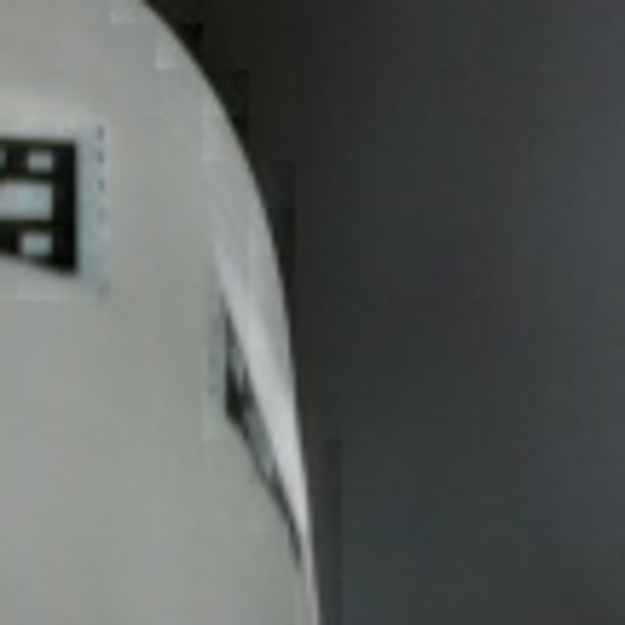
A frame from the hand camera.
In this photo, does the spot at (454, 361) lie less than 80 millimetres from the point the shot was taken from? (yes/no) No
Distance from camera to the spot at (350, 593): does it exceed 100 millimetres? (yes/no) Yes
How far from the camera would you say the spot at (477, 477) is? 180 millimetres
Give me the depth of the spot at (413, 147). 168 millimetres
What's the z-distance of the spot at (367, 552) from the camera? 183 millimetres
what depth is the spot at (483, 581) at 184 millimetres
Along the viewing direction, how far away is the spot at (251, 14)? 163 millimetres
